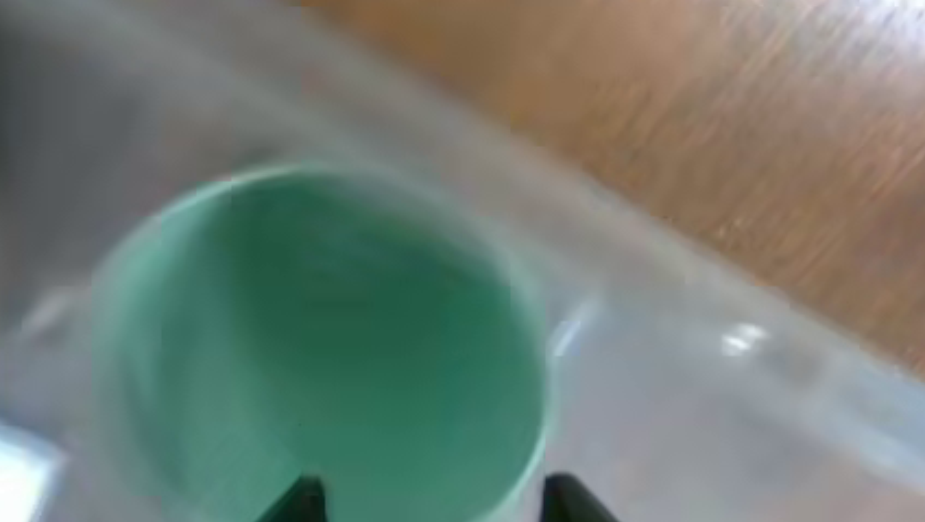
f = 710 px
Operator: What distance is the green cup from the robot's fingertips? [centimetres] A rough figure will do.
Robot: 11
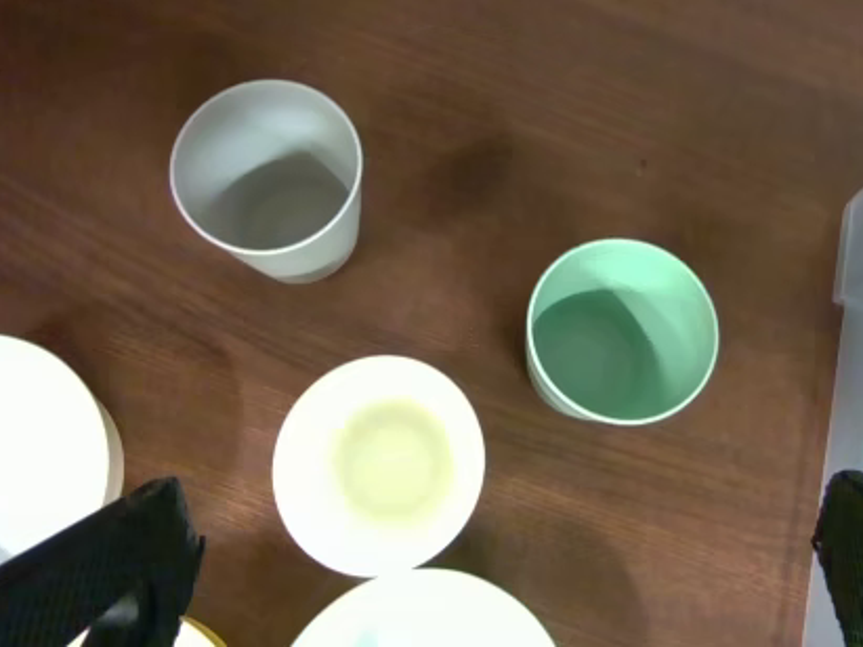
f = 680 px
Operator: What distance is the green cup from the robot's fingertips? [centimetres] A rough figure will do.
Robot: 26
